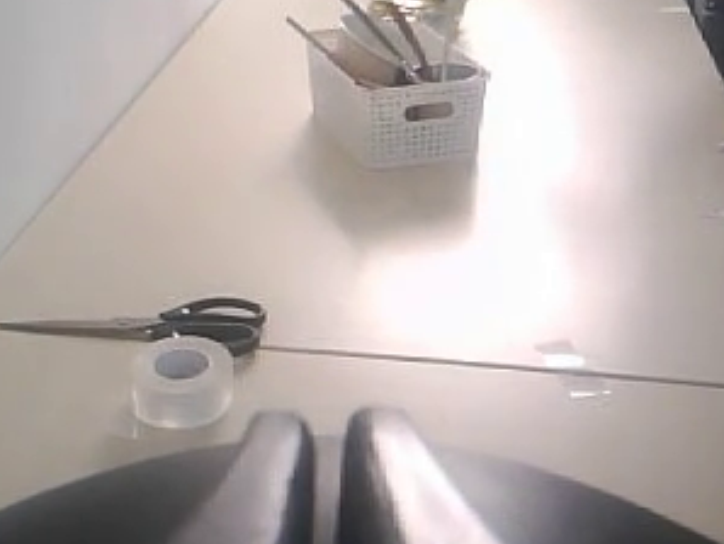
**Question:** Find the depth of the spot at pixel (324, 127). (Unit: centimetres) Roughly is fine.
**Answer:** 113 cm.

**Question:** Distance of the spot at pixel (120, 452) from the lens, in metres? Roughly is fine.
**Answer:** 0.73 m.

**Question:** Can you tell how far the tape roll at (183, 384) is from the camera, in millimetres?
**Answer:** 747 mm.

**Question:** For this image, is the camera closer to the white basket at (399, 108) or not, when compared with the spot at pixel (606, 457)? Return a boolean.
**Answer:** False

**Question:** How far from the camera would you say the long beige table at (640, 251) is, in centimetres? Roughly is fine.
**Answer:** 92 cm.

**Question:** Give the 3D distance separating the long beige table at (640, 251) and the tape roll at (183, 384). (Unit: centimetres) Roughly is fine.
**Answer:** 38 cm.

